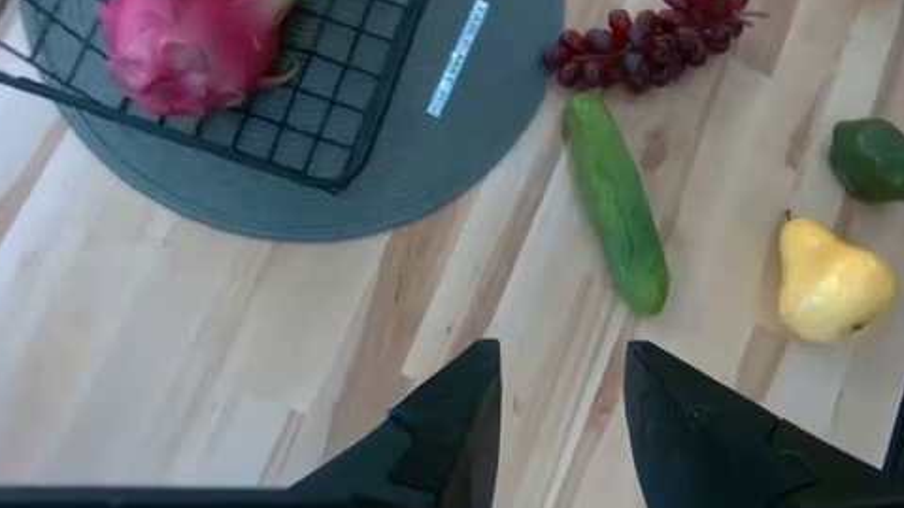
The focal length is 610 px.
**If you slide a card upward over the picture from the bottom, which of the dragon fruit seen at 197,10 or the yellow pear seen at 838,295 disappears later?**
The dragon fruit

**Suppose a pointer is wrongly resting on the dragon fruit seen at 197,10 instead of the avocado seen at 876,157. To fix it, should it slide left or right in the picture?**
Right

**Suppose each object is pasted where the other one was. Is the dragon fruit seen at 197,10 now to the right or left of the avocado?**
Right

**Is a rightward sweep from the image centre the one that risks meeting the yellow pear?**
Yes

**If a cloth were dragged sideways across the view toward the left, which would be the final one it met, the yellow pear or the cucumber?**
The cucumber

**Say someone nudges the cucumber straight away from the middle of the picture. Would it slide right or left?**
Right

